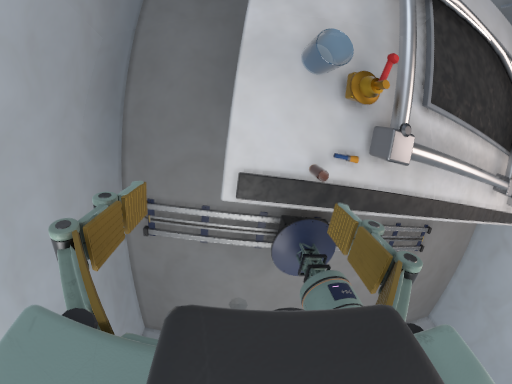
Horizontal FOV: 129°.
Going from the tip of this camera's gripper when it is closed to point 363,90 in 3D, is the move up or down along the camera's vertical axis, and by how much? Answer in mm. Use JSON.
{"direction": "up", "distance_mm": 314}

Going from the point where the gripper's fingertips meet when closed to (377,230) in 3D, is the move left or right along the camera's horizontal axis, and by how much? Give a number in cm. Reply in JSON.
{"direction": "right", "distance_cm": 10.8}

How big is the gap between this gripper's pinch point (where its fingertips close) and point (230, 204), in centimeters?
151.6

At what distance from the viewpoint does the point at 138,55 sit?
129.2 centimetres

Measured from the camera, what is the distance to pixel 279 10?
56.9 cm

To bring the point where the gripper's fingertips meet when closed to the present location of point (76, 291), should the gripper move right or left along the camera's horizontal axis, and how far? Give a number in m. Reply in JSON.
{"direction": "left", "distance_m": 0.064}

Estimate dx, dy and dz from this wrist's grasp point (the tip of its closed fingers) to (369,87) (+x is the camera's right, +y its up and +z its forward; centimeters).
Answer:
(33.8, 31.4, 34.2)

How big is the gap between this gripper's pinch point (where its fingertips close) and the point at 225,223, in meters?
1.583

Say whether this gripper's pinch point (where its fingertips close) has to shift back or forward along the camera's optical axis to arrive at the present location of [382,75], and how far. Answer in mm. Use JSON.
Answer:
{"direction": "forward", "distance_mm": 304}

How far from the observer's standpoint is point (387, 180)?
784 millimetres

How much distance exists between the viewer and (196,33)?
1286mm

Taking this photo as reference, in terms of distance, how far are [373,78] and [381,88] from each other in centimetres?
4.4

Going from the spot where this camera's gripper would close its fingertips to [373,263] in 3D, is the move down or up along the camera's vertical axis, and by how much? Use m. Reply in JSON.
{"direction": "down", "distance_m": 0.034}

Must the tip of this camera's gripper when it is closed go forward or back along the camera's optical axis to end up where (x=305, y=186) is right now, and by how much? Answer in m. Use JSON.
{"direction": "forward", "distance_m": 0.546}

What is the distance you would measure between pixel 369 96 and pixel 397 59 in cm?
14.7

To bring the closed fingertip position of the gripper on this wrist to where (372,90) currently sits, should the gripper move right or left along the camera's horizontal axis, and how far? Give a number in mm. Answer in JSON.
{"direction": "right", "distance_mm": 344}

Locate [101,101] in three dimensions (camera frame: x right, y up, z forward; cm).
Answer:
(-95.4, 55.9, 109.9)

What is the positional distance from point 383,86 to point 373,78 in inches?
2.10

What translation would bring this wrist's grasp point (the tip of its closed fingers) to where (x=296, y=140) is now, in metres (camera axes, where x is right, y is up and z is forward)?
(0.145, 0.182, 0.510)

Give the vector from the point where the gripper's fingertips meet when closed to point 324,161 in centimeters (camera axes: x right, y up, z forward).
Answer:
(24.6, 11.9, 53.9)
